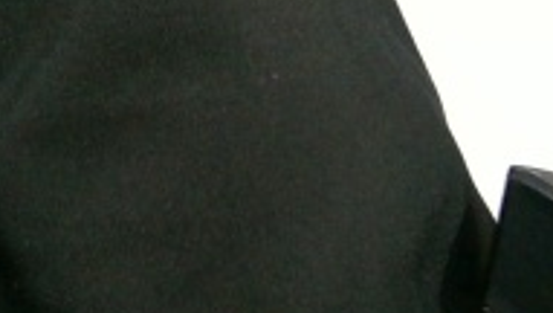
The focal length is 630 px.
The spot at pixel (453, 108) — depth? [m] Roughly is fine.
About 0.16 m from the camera.
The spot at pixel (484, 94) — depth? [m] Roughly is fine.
About 0.17 m from the camera.
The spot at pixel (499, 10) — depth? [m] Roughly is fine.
About 0.18 m from the camera.
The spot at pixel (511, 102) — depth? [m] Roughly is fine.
About 0.17 m from the camera.
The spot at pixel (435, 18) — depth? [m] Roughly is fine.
About 0.17 m from the camera.
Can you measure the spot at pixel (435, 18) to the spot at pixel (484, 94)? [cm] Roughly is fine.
The distance is about 2 cm.
